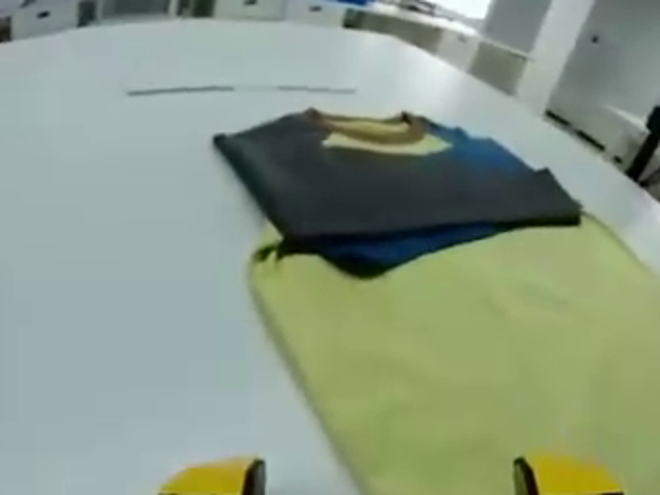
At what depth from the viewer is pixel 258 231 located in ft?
0.811

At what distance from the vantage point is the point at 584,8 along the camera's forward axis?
323.6cm

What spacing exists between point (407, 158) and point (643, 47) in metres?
4.874

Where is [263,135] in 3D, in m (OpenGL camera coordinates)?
(-0.059, 0.098, -0.346)

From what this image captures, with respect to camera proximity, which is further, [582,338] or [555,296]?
[555,296]

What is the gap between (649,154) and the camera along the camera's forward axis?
0.683 metres

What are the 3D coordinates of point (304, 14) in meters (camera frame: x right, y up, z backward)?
(-0.200, 1.408, -2.181)

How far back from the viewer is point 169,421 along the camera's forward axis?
0.472 feet

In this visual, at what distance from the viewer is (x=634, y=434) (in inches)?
6.50

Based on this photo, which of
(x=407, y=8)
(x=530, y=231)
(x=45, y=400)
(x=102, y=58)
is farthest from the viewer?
(x=407, y=8)

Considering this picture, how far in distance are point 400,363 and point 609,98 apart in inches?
198.16

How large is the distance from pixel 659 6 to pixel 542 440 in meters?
5.215

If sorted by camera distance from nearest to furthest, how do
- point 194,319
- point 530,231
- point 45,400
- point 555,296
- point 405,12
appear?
point 45,400 → point 194,319 → point 555,296 → point 530,231 → point 405,12

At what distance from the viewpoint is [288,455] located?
142 millimetres

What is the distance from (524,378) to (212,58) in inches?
22.89

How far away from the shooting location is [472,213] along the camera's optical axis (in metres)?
0.300

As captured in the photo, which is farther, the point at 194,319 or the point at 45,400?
the point at 194,319

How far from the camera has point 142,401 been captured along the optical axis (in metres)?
0.148

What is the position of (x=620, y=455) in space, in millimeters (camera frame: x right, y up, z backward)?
(151, -108, -154)

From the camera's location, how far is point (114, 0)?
1.594 metres

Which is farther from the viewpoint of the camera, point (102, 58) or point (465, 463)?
point (102, 58)

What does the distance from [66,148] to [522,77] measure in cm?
431.6

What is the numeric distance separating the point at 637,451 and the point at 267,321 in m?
0.214
